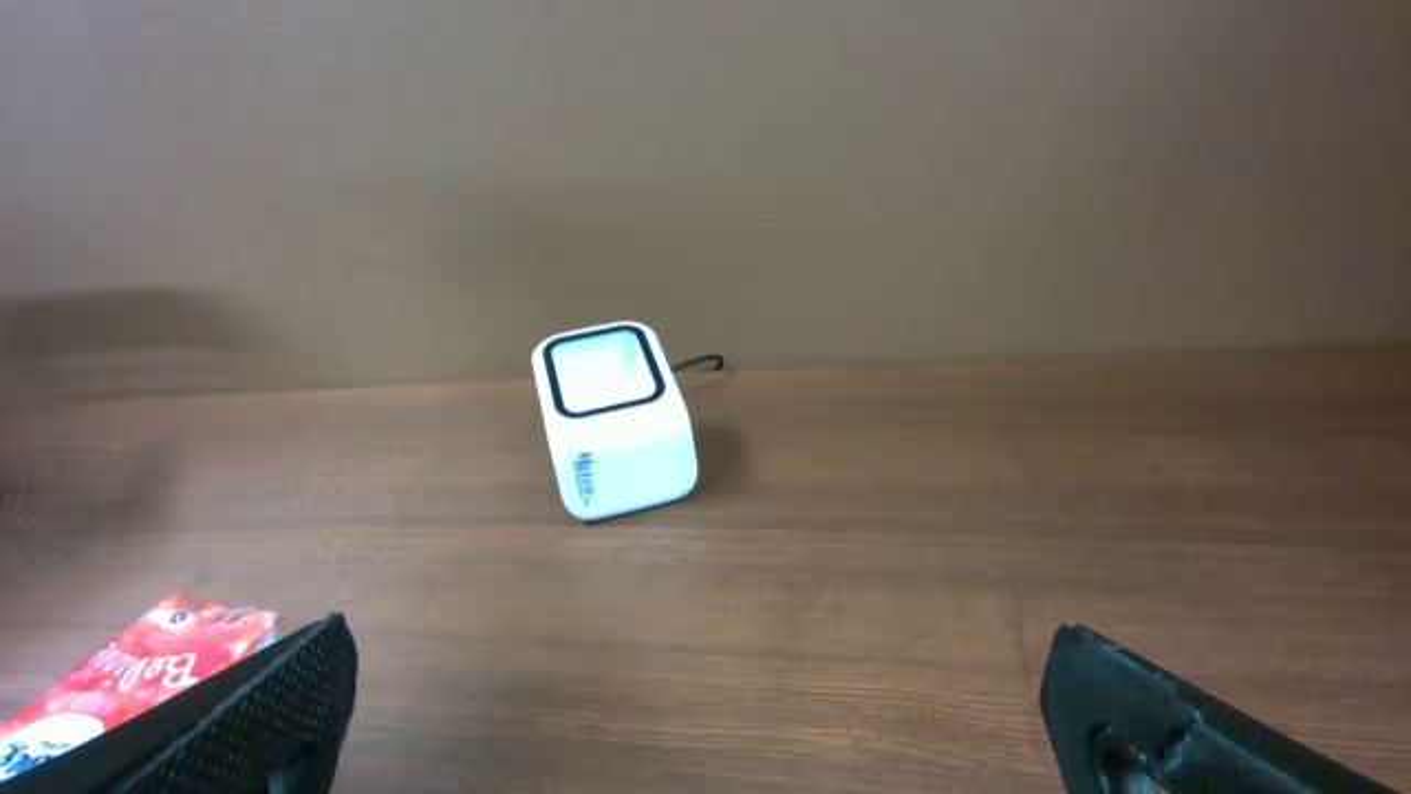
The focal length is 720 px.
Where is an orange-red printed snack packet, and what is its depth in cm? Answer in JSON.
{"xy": [192, 653], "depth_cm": 37.8}
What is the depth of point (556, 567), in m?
0.42
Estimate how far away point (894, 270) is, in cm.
58.0
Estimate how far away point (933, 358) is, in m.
0.61
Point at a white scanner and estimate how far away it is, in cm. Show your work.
Location: (609, 393)
Endpoints: (548, 433), (684, 405)
Apparent span = sqrt((684 - 548)**2 + (433 - 405)**2) = 139 px
True span ~ 8.6 cm
Distance = focal length * true span / apparent span = 720 * 8.6 / 139 = 44.5 cm
